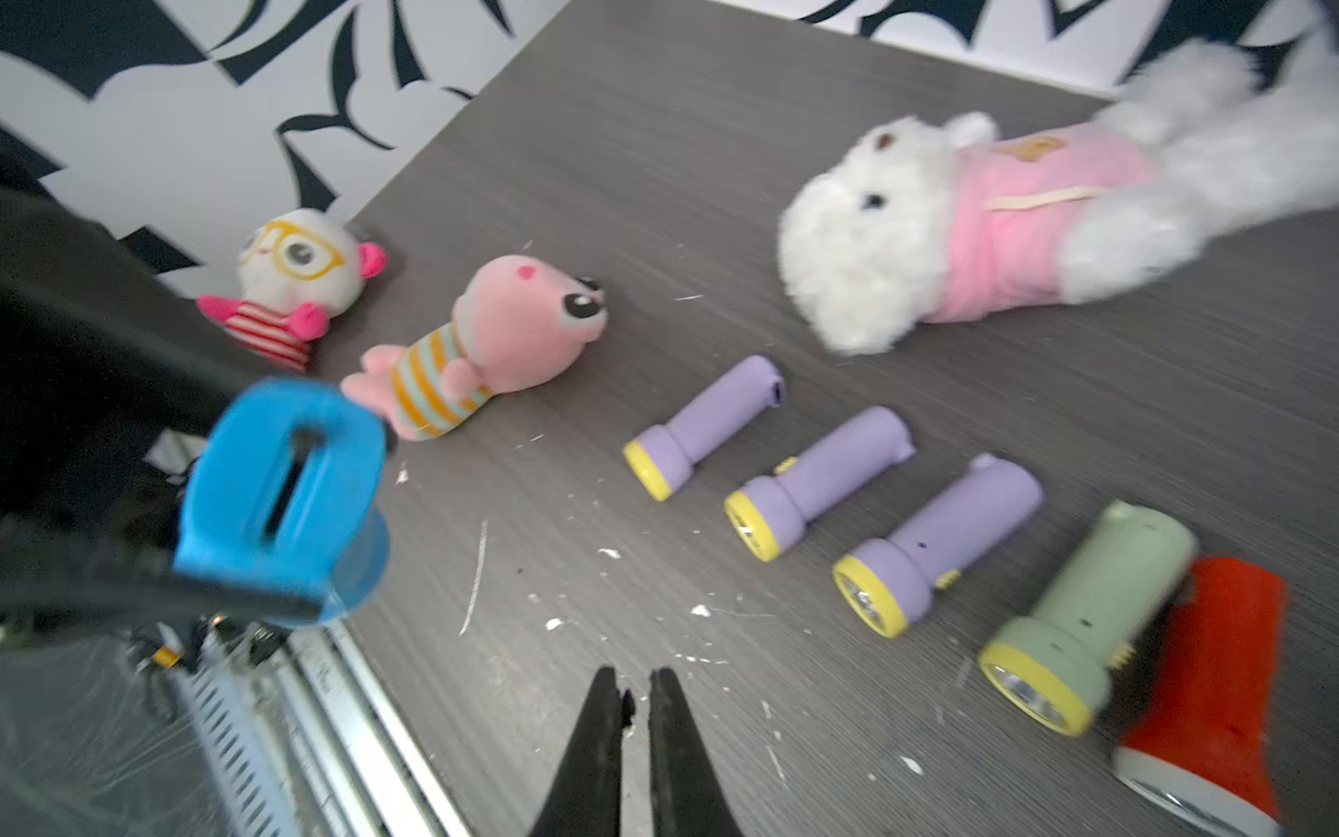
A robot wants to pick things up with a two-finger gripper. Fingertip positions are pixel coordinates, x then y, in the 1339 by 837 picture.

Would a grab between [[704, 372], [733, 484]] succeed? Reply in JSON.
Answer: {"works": true}

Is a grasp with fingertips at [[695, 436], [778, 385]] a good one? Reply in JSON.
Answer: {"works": false, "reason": "finger_hits_object"}

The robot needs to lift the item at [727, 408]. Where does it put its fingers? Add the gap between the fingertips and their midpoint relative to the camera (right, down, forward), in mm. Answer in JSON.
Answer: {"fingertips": [[686, 396], [733, 477]], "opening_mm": 71, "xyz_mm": [48, 9, 350]}

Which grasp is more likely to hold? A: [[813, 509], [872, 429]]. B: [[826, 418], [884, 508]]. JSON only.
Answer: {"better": "B", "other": "too_narrow"}

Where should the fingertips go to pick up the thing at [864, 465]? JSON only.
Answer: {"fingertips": [[789, 451], [847, 523]]}

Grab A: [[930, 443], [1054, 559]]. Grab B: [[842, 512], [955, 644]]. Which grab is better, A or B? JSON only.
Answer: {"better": "B", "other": "off_balance"}

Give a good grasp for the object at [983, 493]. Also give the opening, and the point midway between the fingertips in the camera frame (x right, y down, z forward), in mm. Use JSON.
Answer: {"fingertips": [[895, 506], [972, 588]], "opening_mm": 57, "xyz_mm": [176, 71, 287]}

